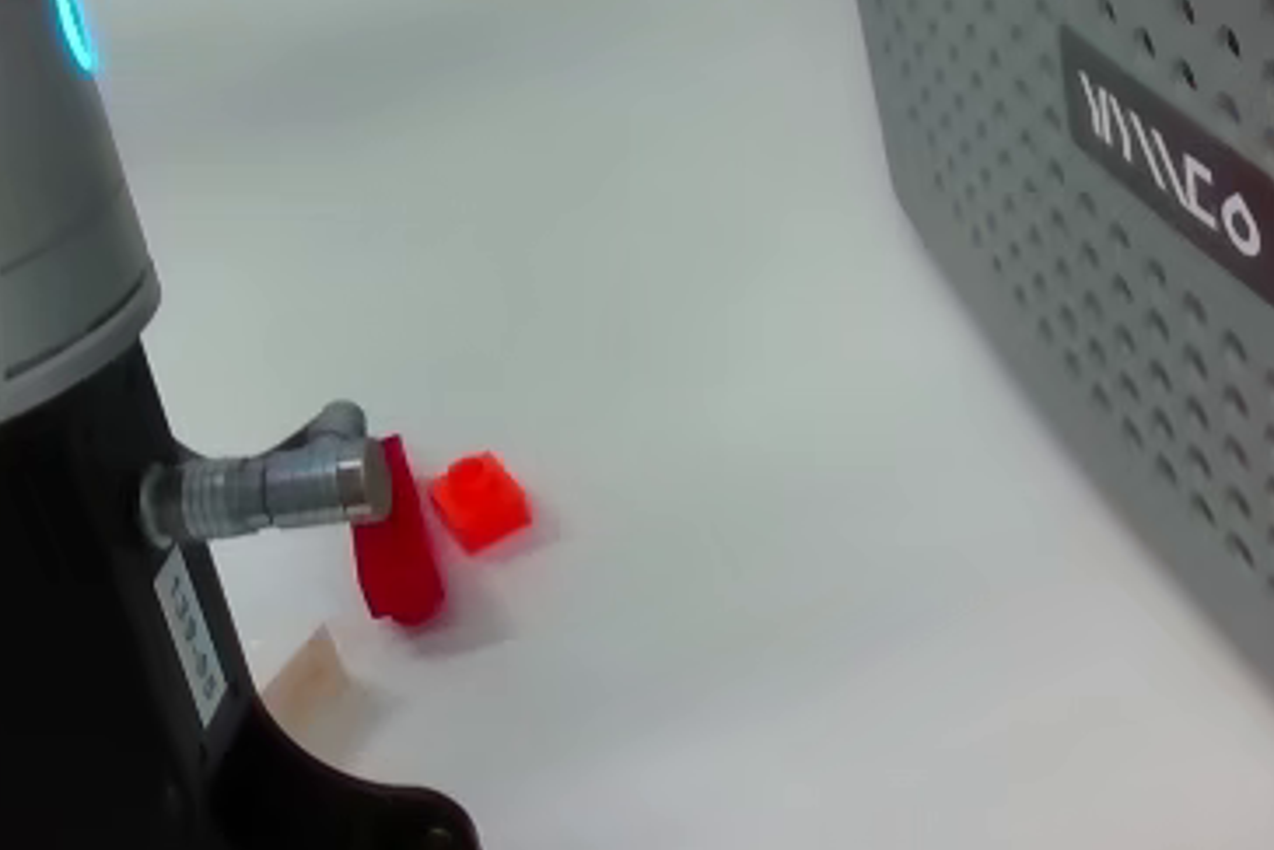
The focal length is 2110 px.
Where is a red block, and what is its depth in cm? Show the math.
Location: (481, 498)
Edges: (461, 464), (499, 539)
Apparent size = sqrt((499 - 461)**2 + (539 - 464)**2) = 84 px
True size ~ 1.8 cm
Depth = focal length * true size / apparent size = 2110 * 1.8 / 84 = 45.2 cm
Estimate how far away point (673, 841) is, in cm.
35.9
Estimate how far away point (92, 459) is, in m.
0.218
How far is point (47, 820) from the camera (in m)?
0.236
